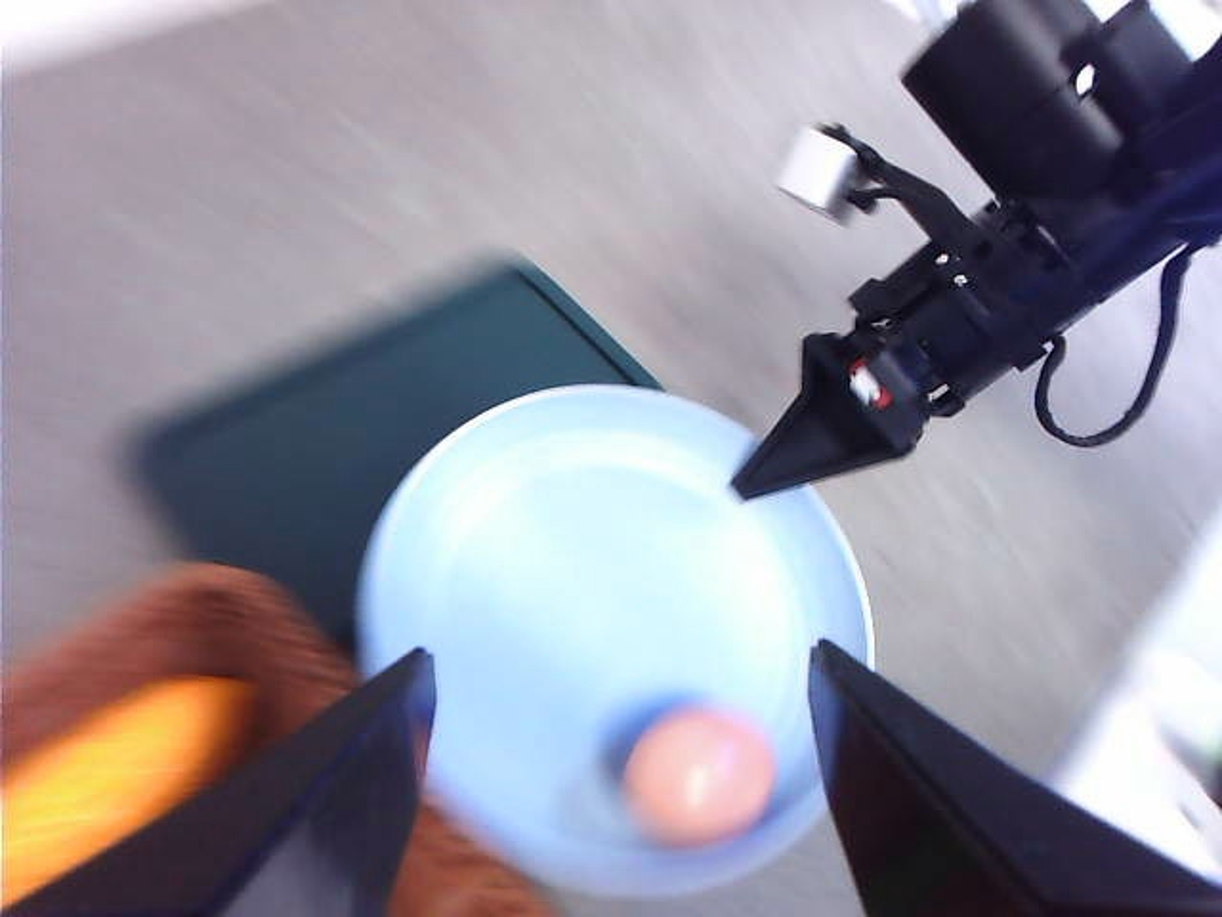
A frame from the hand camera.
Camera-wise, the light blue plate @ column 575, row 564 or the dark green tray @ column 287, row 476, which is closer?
light blue plate
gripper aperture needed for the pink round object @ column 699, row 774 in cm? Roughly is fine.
5
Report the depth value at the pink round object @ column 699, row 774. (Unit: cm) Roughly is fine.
29
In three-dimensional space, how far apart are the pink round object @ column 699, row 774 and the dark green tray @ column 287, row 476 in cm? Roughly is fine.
28
